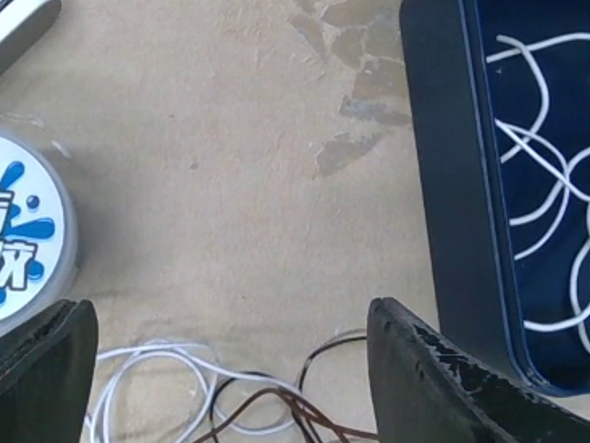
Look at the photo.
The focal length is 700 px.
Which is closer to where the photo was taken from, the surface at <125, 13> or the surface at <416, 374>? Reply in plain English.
Of the surface at <125, 13> and the surface at <416, 374>, nearest the camera position is the surface at <416, 374>.
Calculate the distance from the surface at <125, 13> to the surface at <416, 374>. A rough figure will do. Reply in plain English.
Going straight from the surface at <125, 13> to the surface at <416, 374> covers 9 inches.
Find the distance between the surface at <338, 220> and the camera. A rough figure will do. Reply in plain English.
The distance from the camera to the surface at <338, 220> is 12 inches.
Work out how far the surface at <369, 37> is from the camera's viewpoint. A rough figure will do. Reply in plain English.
From the lens, the surface at <369, 37> is about 12 inches away.
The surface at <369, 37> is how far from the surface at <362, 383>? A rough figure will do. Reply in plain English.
The surface at <362, 383> and the surface at <369, 37> sit about 6 inches from each other.
